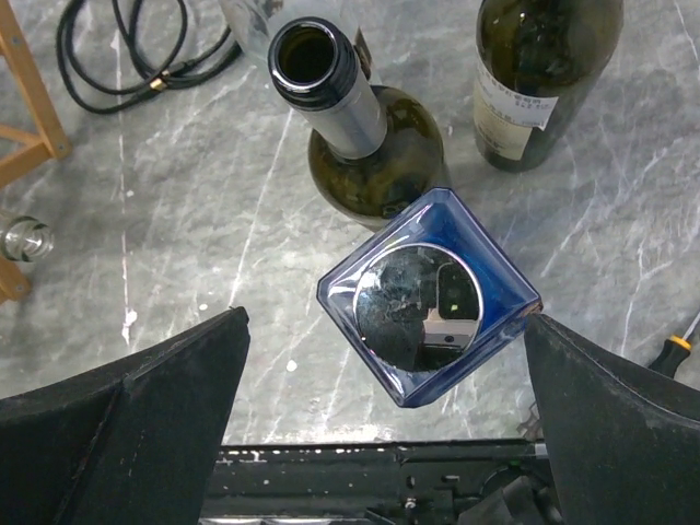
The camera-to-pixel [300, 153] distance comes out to 465 mm.
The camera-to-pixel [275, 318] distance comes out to 463 mm.
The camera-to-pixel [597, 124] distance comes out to 396 mm.
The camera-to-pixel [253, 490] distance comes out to 459 mm.
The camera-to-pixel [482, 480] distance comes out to 395 mm.
